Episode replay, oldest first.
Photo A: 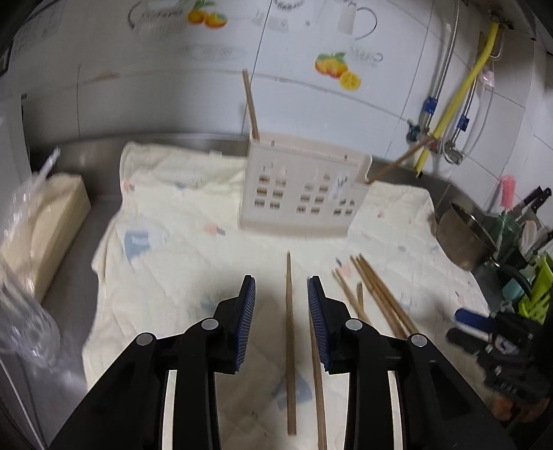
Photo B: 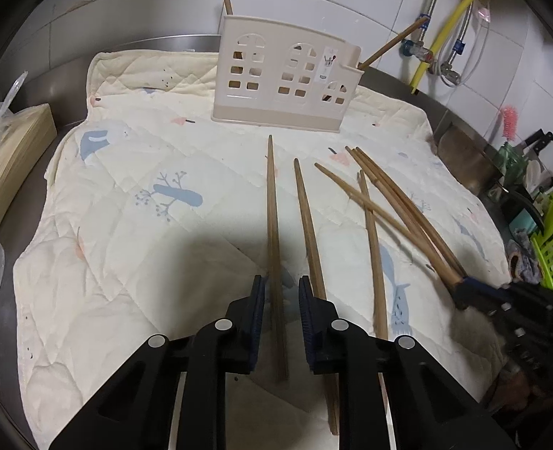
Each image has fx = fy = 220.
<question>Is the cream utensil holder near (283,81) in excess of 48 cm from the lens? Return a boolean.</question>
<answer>False</answer>
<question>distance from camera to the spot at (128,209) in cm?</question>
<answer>14.6</answer>
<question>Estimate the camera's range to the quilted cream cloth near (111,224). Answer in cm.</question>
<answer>13.4</answer>
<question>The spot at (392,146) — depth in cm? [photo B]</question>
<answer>34.1</answer>
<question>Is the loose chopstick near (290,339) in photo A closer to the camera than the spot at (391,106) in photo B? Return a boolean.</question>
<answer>True</answer>
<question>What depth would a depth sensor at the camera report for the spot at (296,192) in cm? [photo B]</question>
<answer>19.7</answer>
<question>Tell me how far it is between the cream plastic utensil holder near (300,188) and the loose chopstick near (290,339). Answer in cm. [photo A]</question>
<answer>19.2</answer>
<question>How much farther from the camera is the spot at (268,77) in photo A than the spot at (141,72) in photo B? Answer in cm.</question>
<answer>8.8</answer>
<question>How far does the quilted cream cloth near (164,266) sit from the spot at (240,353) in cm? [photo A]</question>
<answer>21.8</answer>
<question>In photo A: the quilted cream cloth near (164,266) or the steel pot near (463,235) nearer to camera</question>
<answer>quilted cream cloth</answer>
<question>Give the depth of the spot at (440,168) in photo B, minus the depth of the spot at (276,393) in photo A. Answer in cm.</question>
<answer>18.2</answer>
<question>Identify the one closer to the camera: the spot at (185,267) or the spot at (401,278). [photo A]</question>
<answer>spot at (185,267)</answer>
